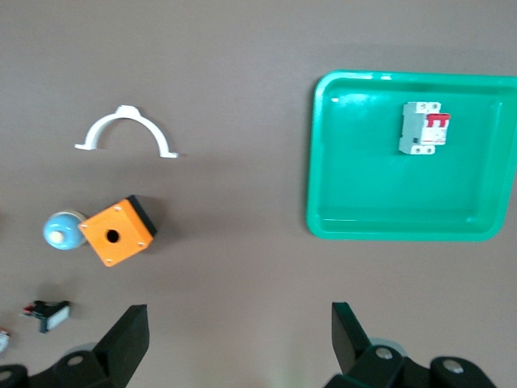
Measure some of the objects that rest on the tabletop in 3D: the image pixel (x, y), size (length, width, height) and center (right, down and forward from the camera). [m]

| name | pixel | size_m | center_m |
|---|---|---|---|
| orange cube | [123, 229] | [0.080, 0.079, 0.065] | [-0.215, 0.054, 0.497] |
| small white object | [125, 111] | [0.152, 0.071, 0.019] | [-0.200, -0.099, 0.483] |
| blue round object | [61, 231] | [0.057, 0.055, 0.044] | [-0.309, 0.056, 0.506] |
| small black electronic part | [50, 315] | [0.066, 0.032, 0.049] | [-0.370, 0.210, 0.540] |
| small white object | [53, 321] | [0.022, 0.018, 0.047] | [-0.345, 0.214, 0.542] |

